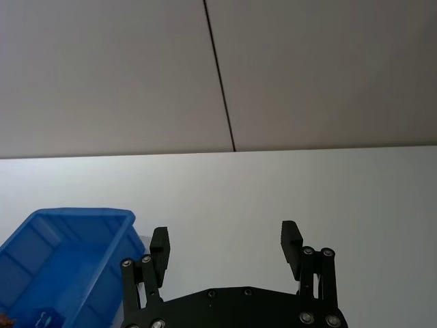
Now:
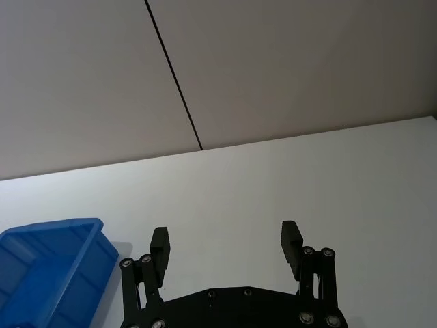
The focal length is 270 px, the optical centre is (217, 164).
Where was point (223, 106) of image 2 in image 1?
[265, 109]
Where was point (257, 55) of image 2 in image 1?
[309, 60]
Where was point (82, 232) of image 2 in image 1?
[113, 223]
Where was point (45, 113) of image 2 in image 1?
[82, 97]
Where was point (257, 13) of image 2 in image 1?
[318, 16]
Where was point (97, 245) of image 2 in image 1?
[127, 239]
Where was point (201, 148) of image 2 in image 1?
[235, 150]
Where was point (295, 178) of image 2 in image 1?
[336, 193]
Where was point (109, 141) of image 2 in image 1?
[141, 131]
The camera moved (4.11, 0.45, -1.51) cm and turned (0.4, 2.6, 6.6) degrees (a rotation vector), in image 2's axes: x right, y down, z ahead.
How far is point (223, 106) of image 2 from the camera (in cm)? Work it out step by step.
In image 1: (265, 109)
Lens distortion: small
Corrected for the turn = (265, 109) rotated by (-0.4, -2.6, -6.6) degrees = (246, 107)
Parallax in x = 246 - 223 = 23 px
Pixels from centre = 246 - 217 = 29 px
Depth = (focal length * move right - pixels from centre * move ahead) / parallax = (270 * 4.11 - 29 * (-1.51)) / 23 = (1109.7 - (-43.79)) / 23 = 1153.49 / 23 = 50.2 cm
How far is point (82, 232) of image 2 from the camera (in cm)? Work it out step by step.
In image 1: (113, 223)
Lens distortion: small
Corrected for the turn = (113, 223) rotated by (-0.4, -2.6, -6.6) degrees = (106, 239)
Parallax in x = 106 - 82 = 24 px
Pixels from centre = 106 - 217 = -111 px
Depth = (focal length * move right - pixels from centre * move ahead) / parallax = (270 * 4.11 - (-111) * (-1.51)) / 24 = (1109.7 - 167.61) / 24 = 942.09 / 24 = 39.3 cm
